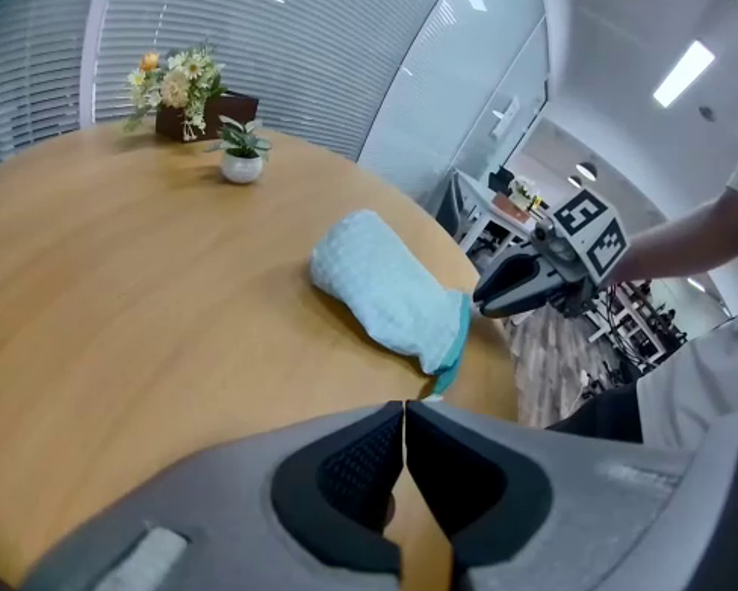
What's the camera depth reading for pixel (524, 336) (mm)? A rough figure will do. -> ~1896 millimeters
What's farther from the viewpoint: the pouch near (380, 292) or pixel (520, 212)? -> Pixel (520, 212)
Pixel (496, 123) — depth (mm)? A rough figure will do. -> ~1805 millimeters
What is the Euclidean distance between the pouch near (380, 292) and pixel (315, 275) (mm)? A rough figure will do. -> ~63 millimeters
Say the depth of pixel (499, 360). Use mm. A rough figure will do. -> ~265 millimeters
